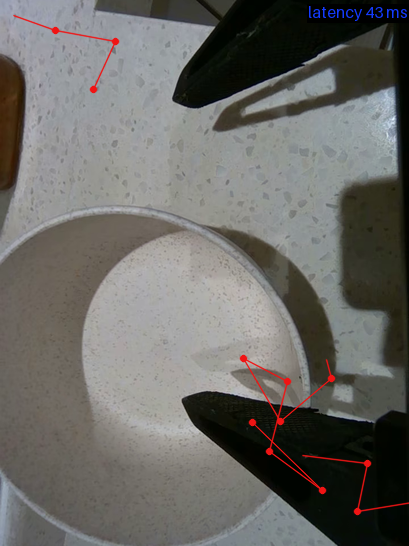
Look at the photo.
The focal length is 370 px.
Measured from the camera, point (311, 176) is 142 mm away.
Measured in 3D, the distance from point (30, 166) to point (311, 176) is 161 mm.
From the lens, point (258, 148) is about 150 mm away.
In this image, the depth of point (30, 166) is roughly 214 mm.
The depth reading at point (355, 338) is 143 mm.
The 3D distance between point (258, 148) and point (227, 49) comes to 56 mm.
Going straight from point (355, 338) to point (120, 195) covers 128 mm.
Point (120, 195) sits 187 mm from the camera.
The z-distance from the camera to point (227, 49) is 97 mm.
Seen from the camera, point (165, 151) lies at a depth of 171 mm.
